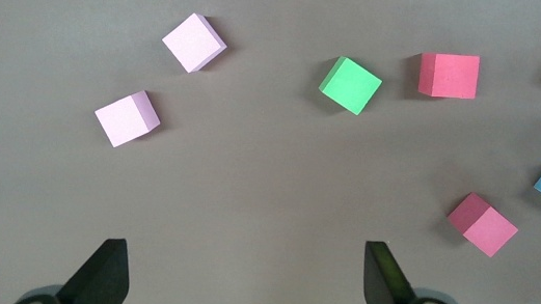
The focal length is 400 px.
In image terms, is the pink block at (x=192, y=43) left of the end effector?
Yes.

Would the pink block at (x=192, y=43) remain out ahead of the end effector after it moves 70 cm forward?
No.

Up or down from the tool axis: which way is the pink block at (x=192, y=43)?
Up.

